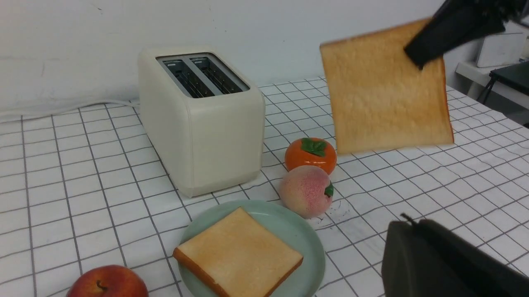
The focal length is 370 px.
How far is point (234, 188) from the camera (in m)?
0.57
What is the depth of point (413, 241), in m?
0.10
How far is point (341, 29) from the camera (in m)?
0.90
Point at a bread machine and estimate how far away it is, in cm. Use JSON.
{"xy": [201, 101], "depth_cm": 45.7}
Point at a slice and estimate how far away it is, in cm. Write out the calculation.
Pixel: (388, 96)
Edge pixels: (377, 31), (397, 148)
Size in the image = √((397 − 377)² + (148 − 31)²) = 119 px
Real size ≈ 11.7 cm
Depth = focal length × real size / size in the image = 370 × 11.7 / 119 = 36.4 cm
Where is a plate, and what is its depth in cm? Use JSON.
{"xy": [283, 223], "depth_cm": 51.8}
